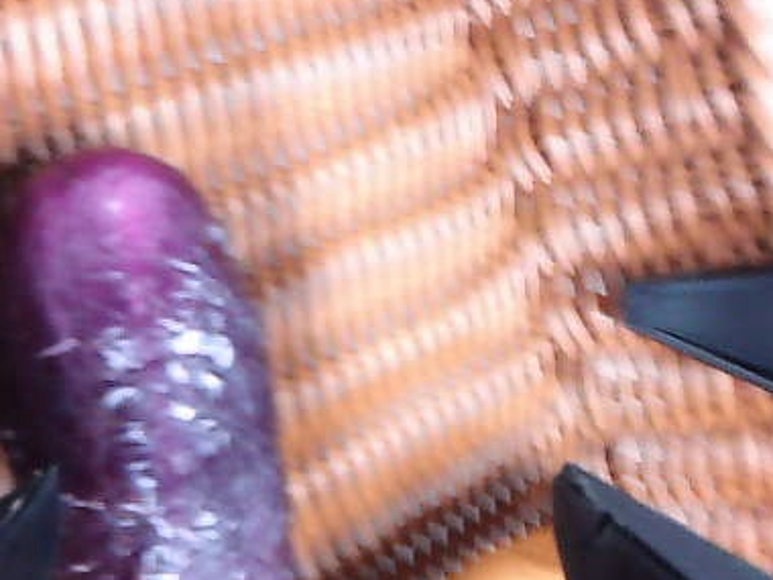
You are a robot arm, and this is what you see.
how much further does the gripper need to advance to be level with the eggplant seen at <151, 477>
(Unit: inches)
0.3 inches.
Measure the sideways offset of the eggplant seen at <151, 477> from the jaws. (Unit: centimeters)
Left by 2.4 centimeters.
